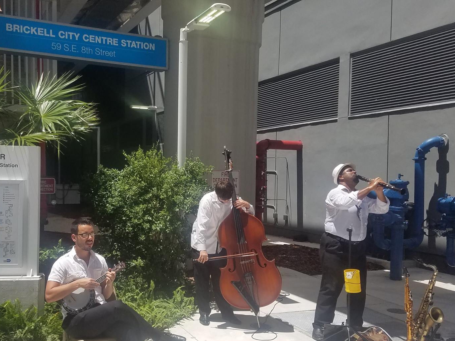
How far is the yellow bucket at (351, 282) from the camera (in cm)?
460.2
